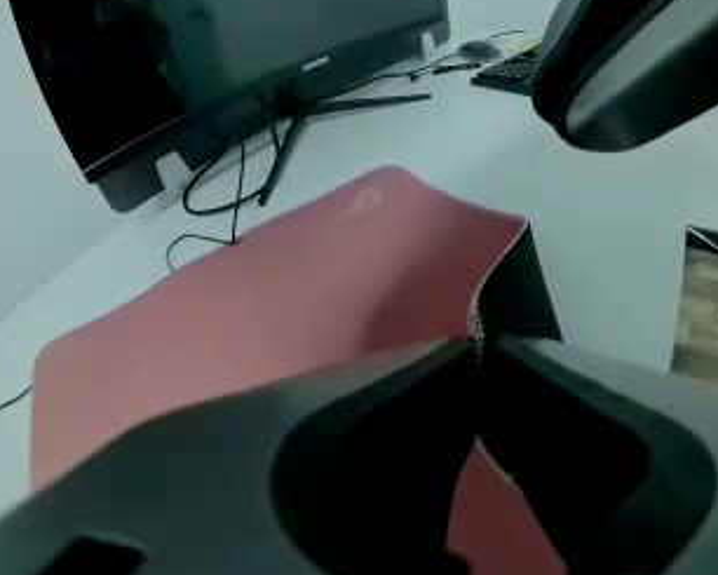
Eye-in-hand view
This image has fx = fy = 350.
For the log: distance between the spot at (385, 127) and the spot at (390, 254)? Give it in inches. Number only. 10.6
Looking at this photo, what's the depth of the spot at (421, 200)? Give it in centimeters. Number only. 34.9
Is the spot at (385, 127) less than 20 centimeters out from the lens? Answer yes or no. no
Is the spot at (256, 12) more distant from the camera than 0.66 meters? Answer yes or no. no
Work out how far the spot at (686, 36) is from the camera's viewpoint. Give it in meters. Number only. 0.042
